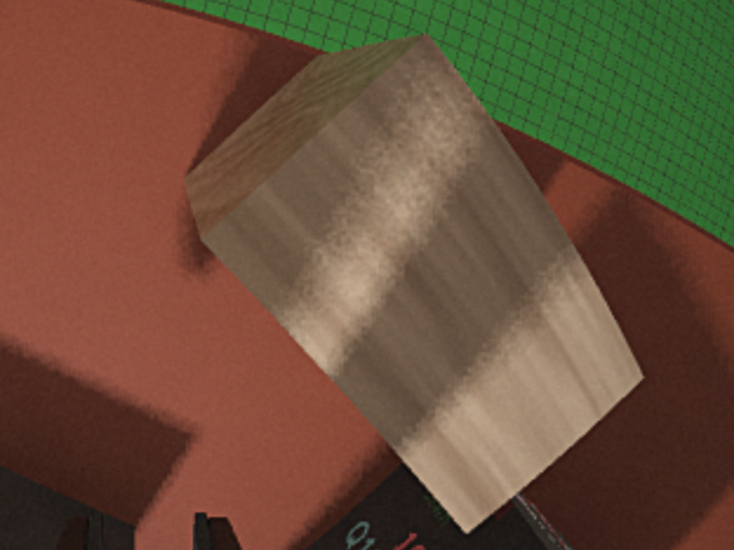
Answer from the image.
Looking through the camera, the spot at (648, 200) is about 18.7 cm away.
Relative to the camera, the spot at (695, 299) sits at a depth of 20.2 cm.
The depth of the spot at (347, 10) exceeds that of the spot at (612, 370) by 94.5 cm.
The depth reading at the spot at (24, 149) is 13.4 cm.
